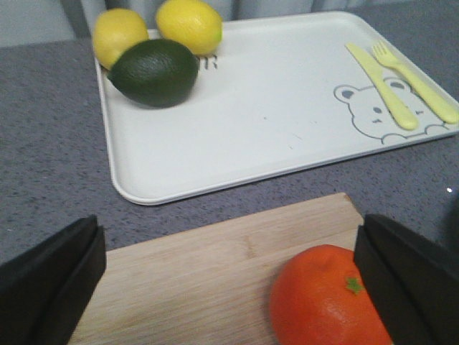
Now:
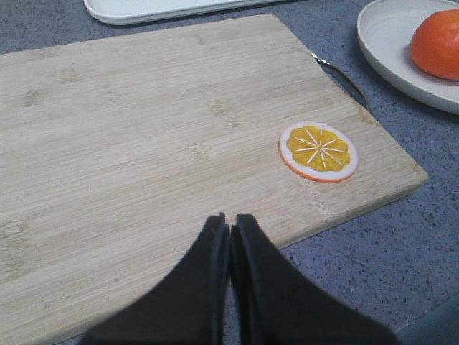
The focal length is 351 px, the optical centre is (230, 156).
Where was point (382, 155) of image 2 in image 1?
out of view
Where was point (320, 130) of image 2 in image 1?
out of view
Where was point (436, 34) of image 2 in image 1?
out of view
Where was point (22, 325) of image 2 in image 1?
out of view
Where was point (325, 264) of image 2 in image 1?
out of view
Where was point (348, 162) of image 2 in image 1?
out of view
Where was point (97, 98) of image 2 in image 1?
out of view
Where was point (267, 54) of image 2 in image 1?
hidden
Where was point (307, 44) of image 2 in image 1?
hidden
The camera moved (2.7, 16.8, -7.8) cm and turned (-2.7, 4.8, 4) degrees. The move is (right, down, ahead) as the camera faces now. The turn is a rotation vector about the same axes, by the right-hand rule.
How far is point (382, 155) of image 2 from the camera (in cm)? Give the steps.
Same point in image 1: out of view, so can't triangulate
Depth by eye ≈ 26.9 cm
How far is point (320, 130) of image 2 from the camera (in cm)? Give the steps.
Same point in image 1: out of view, so can't triangulate
Depth by eye ≈ 27.4 cm
